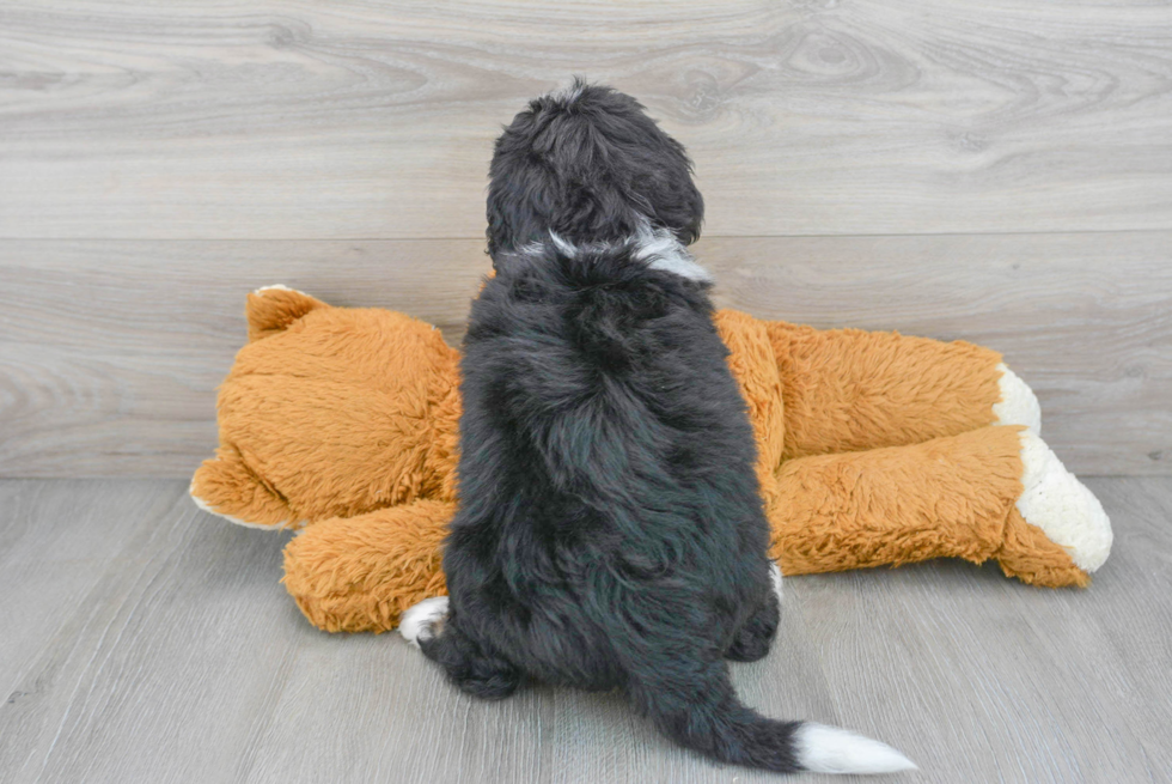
Who's farther from the camera here, the black puppy at <611, 451> or the orange plush fox toy at <801, 394>?
Measured from the camera, the farther of the black puppy at <611, 451> and the orange plush fox toy at <801, 394> is the orange plush fox toy.

What's the biggest dimension of the orange plush fox toy at <801, 394> in inches?
The length of the orange plush fox toy at <801, 394> is about 22.1 inches.

Estimate the black puppy at <611, 451>'s real width, not how big it looks in the image. In inches, please.
From the image, the width of the black puppy at <611, 451> is estimated at 6.0 inches.

